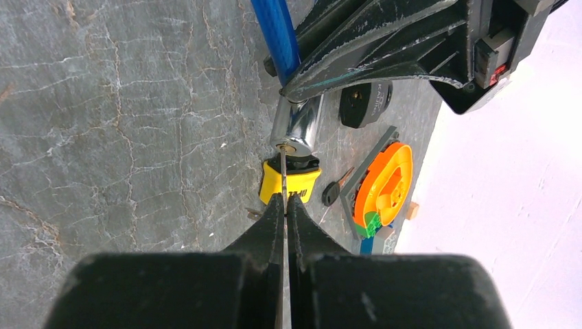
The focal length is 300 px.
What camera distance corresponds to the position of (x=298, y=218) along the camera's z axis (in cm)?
10.7

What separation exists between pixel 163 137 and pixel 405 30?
0.139 metres

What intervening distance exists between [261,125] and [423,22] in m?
0.132

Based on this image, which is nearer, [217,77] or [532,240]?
[217,77]

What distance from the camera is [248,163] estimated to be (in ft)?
0.761

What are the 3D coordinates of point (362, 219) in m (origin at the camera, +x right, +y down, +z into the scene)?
(0.093, 0.069, 0.379)

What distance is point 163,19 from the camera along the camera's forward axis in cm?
15.0

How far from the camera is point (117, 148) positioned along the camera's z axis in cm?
15.6

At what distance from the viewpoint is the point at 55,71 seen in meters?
0.127

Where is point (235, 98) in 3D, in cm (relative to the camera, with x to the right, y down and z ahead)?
(-3.7, -4.5, 20.1)

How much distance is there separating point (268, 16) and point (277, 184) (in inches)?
5.59

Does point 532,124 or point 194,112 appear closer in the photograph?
point 194,112

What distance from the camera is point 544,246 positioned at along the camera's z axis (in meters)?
0.502

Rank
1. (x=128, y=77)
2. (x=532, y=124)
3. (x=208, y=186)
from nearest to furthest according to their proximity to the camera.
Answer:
(x=128, y=77)
(x=208, y=186)
(x=532, y=124)

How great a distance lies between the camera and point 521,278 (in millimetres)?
531

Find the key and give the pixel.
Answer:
(283, 175)

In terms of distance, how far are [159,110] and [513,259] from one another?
63.9 cm

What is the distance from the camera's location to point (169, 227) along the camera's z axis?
0.198 m
